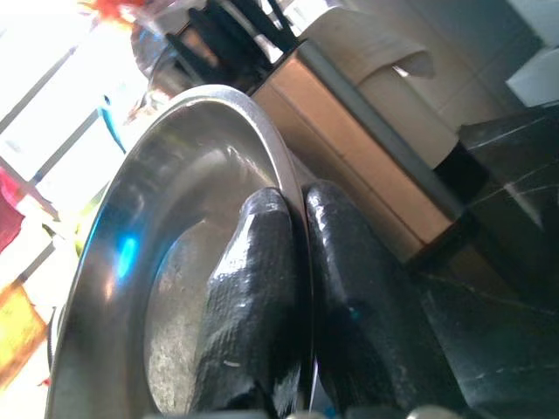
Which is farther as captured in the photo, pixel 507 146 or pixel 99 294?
pixel 507 146

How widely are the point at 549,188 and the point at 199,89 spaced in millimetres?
263

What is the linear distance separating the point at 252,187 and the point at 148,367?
0.376 ft

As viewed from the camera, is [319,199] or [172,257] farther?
[172,257]

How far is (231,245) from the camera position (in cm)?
7.1

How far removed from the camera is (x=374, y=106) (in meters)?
0.320

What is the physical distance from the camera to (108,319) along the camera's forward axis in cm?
19.8

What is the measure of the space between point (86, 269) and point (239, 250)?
0.583 feet

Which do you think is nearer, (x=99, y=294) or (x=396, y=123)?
(x=99, y=294)

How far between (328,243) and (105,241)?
0.180 metres

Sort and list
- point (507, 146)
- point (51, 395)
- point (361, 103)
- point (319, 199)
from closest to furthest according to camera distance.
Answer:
point (319, 199), point (51, 395), point (361, 103), point (507, 146)

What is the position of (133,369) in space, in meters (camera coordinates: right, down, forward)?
(-0.079, 0.089, 0.184)

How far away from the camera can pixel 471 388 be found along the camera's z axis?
18.7 centimetres

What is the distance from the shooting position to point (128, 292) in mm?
201

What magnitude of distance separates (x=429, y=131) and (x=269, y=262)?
1.061ft

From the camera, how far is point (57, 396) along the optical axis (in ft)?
0.570

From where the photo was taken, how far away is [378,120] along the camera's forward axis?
0.293 metres

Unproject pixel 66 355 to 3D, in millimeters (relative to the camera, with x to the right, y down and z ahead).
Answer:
(-115, 82, 185)

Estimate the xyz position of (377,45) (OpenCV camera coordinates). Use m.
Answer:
(0.097, -0.158, 0.346)

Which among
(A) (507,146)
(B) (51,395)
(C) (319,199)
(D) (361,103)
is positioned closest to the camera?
(C) (319,199)

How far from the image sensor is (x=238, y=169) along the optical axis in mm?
154

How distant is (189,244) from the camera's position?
0.184 meters

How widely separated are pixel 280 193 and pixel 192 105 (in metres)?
0.083
